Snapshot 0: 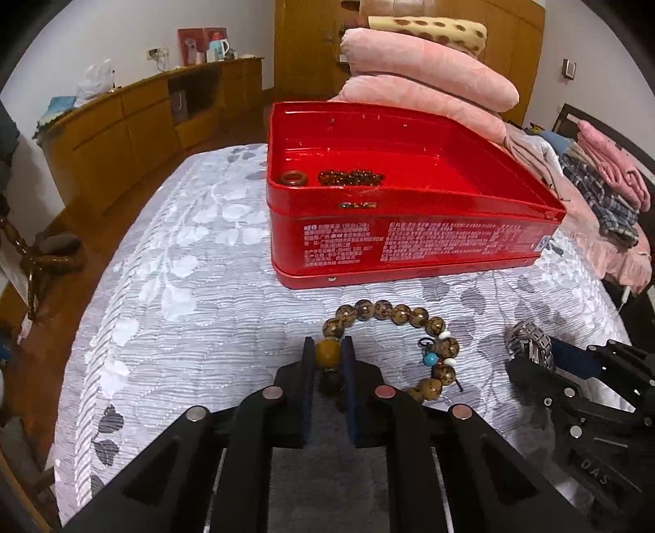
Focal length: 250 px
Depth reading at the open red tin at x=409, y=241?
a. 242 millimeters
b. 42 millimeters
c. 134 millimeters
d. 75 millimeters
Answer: c
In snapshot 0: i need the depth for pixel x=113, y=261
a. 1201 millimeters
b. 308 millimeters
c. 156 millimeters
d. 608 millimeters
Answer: c
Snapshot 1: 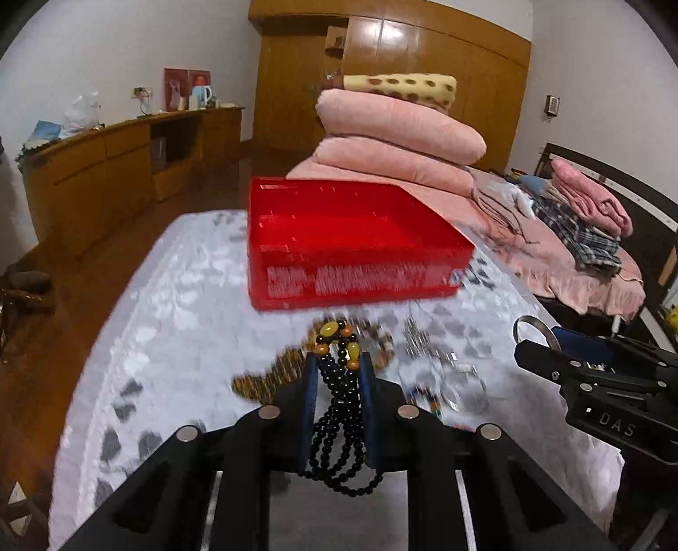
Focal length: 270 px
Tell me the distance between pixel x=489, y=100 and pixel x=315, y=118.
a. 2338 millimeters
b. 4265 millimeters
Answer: a
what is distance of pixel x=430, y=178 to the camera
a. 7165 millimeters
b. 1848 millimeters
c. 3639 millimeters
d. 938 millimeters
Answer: d
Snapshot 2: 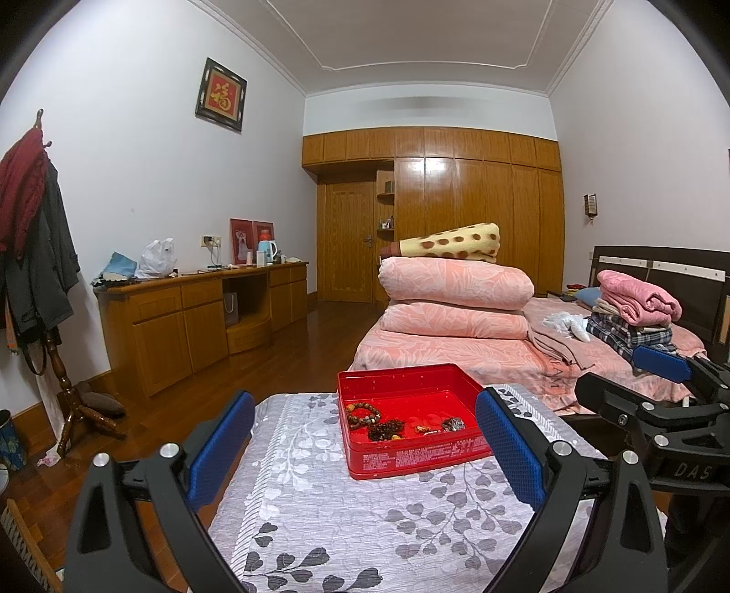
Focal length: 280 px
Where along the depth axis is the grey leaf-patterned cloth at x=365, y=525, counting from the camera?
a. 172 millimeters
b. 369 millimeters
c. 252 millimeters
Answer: c
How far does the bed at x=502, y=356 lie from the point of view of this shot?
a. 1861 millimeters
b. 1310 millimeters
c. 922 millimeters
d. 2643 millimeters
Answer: c
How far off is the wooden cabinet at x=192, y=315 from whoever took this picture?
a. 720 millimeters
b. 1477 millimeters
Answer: b
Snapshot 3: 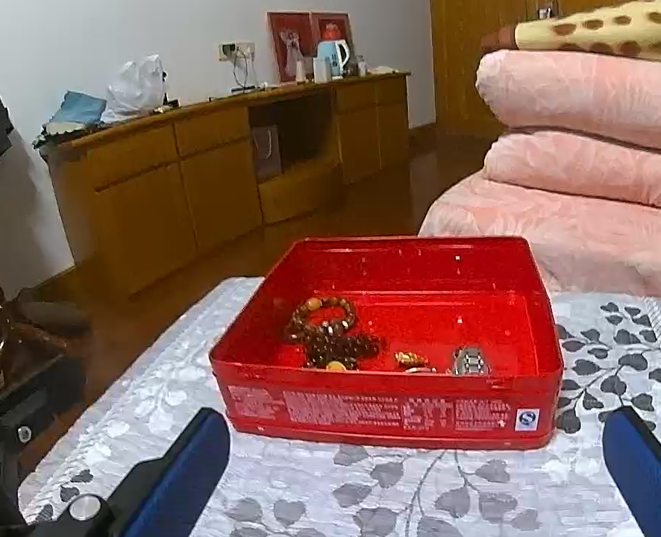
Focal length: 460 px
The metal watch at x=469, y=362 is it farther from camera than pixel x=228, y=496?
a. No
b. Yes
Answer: b
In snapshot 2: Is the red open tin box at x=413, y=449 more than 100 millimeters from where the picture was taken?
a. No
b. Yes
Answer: b
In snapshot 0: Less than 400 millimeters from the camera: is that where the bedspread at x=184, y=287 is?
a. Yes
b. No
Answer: a
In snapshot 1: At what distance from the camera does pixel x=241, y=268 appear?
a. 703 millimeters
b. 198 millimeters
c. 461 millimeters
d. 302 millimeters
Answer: d
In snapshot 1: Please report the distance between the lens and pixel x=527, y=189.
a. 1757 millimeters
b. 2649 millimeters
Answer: a
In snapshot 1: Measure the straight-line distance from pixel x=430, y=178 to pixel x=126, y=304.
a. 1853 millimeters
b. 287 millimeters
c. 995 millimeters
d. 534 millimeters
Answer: c
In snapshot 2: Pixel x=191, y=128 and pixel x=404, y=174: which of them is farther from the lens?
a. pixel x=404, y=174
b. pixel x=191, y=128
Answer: a
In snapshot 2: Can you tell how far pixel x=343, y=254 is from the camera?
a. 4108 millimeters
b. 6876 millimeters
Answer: a
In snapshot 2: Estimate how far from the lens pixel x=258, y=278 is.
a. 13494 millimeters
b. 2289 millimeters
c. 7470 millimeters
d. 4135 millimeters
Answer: b
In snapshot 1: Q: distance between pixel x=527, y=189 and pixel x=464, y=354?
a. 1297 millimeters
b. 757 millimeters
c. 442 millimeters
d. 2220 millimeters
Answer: d
